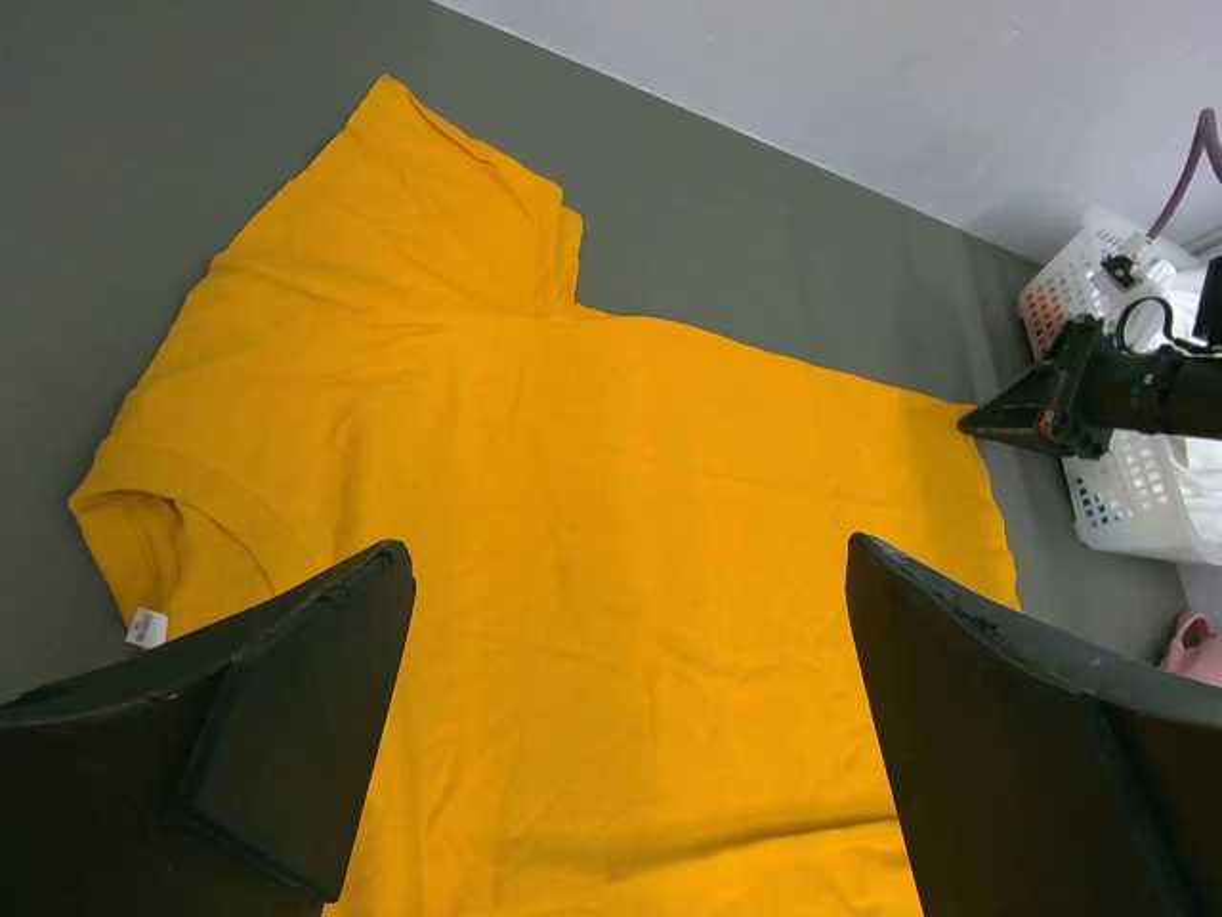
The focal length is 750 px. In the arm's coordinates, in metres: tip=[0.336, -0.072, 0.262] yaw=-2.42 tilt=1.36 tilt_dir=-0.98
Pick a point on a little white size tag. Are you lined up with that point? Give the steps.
Little white size tag: at (149, 625)
Going straight down, the gripper lands at: (367, 703)
Offset right in the picture ~ -0.091 m
Offset up in the picture ~ 0.019 m
Picture right, in the arm's axes = (cos(yaw), sin(yaw)) = (cos(-2.42), sin(-2.42)) = (-0.751, -0.661)
Picture up, in the arm's axes = (-sin(yaw), cos(yaw)) = (0.661, -0.751)
Move = offset right * picture right + offset up * picture up = -0.091 * (-0.751, -0.661) + 0.019 * (0.661, -0.751) = (0.081, 0.046) m
Target = tip + move = (0.336, -0.072) + (0.081, 0.046) = (0.417, -0.026) m
Distance to move = sqrt(0.081**2 + 0.046**2) = 0.093 m
Lined up (within 0.02 m)? 0.093 >= 0.02, so no
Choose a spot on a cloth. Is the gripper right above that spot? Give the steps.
Cloth: at (625, 501)
Going straight down, the gripper lands at: (367, 703)
Offset right in the picture ~ 0.132 m
Offset up in the picture ~ 0.125 m
Picture right, in the arm's axes = (cos(yaw), sin(yaw)) = (cos(-2.42), sin(-2.42)) = (-0.751, -0.661)
Picture up, in the arm's axes = (-sin(yaw), cos(yaw)) = (0.661, -0.751)
Move = offset right * picture right + offset up * picture up = 0.132 * (-0.751, -0.661) + 0.125 * (0.661, -0.751) = (-0.017, -0.181) m
Target = tip + move = (0.336, -0.072) + (-0.017, -0.181) = (0.319, -0.253) m
Distance to move = sqrt((-0.017)**2 + (-0.181)**2) = 0.182 m
Lined up (within 0.02 m)? 0.182 >= 0.02, so no
